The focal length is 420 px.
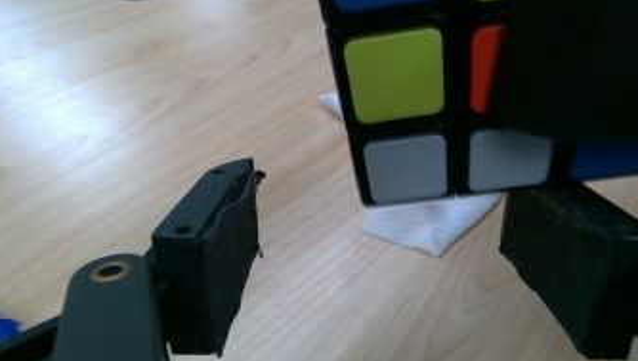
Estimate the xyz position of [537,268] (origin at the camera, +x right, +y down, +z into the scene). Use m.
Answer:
(0.058, 0.023, 0.106)

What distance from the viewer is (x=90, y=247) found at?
0.647 ft

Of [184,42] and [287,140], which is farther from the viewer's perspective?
[184,42]

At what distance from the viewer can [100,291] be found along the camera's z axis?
0.080 metres

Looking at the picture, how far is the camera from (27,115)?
0.260 metres

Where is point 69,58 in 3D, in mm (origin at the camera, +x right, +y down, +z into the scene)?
(-179, -88, 306)

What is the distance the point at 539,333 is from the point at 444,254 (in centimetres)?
5.3

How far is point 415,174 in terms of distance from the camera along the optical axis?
71 millimetres

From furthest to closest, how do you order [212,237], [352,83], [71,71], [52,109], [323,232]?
[71,71] > [52,109] > [323,232] > [212,237] > [352,83]

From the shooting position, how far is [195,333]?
0.301 feet

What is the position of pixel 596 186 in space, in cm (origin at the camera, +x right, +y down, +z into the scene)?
(16.5, 0.3, 23.6)

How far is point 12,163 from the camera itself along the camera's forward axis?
23.2 centimetres

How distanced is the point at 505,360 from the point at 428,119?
14.8 cm

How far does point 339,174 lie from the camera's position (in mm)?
235

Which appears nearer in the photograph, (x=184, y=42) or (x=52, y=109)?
(x=52, y=109)

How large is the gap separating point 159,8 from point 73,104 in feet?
0.460

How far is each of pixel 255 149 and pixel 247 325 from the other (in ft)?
0.353

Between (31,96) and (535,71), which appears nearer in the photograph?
(535,71)

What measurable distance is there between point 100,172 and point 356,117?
20.2 cm

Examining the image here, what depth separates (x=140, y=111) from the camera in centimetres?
26.8

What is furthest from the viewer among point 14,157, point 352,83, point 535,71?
point 14,157

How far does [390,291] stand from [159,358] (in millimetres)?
136

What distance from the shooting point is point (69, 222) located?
0.206 meters
